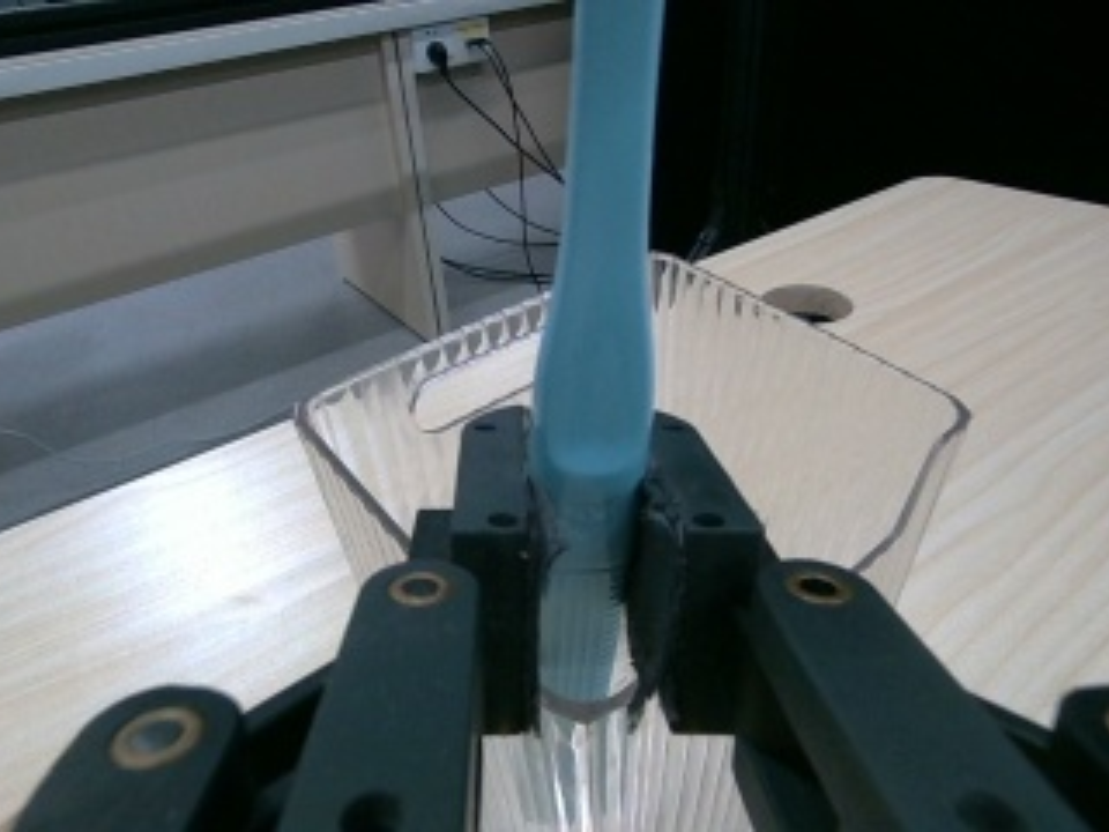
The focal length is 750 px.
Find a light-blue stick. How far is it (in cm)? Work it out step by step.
Position in the image: (597, 376)
Edge pixels: (541, 345), (648, 352)
Apparent span = sqrt((648 - 541)^2 + (352 - 345)^2) = 107 px
Physical span: about 1.2 cm
Depth = focal length * physical span / apparent span = 750 * 1.2 / 107 = 8.4 cm
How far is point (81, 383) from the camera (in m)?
1.853
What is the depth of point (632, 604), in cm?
9.0
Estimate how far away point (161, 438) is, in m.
1.620
